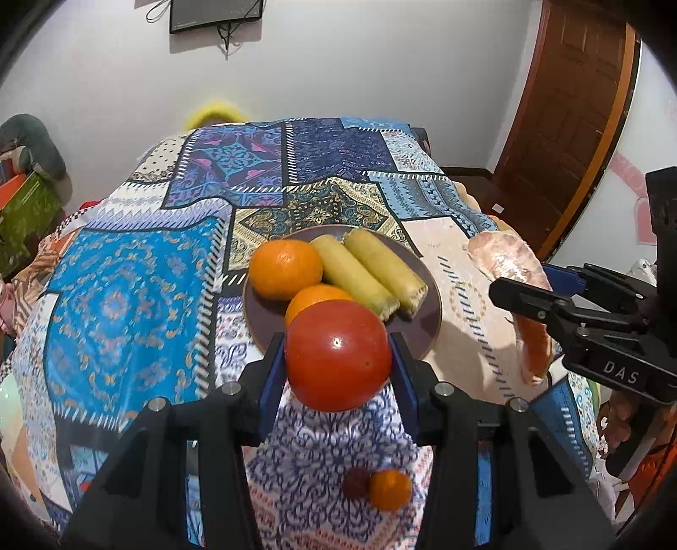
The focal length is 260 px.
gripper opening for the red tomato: 42mm
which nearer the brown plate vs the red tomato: The red tomato
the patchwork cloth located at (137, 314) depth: 201mm
